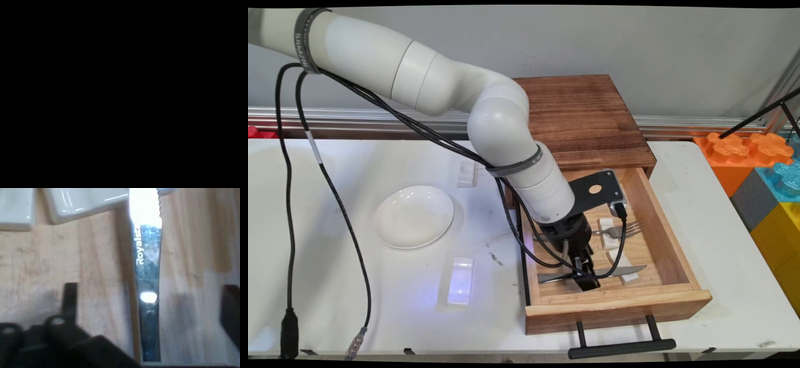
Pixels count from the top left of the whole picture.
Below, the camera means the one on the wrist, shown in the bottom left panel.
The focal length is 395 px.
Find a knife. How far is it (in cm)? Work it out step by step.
Pixel: (145, 228)
Edges: (131, 227), (161, 225)
Span in the image = √((161 − 131)² + (227 − 225)²) = 30 px
Physical span ≈ 1.7 cm
Depth = focal length × physical span ÷ span in the image = 395 × 1.7 ÷ 30 = 22.4 cm
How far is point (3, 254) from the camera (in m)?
0.222
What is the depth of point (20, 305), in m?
0.217
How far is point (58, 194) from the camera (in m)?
0.218
